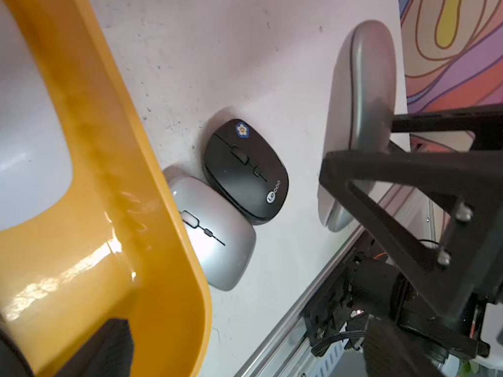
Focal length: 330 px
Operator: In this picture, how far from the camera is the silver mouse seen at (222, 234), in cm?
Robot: 25.0 cm, roughly.
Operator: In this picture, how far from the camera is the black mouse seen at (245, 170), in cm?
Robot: 26.2 cm, roughly.
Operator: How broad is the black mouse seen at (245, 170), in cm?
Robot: Looks like 5.5 cm.
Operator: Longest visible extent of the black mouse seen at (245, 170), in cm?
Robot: 8.4 cm.
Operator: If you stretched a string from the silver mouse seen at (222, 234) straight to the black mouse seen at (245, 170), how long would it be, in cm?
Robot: The distance is about 4.9 cm.
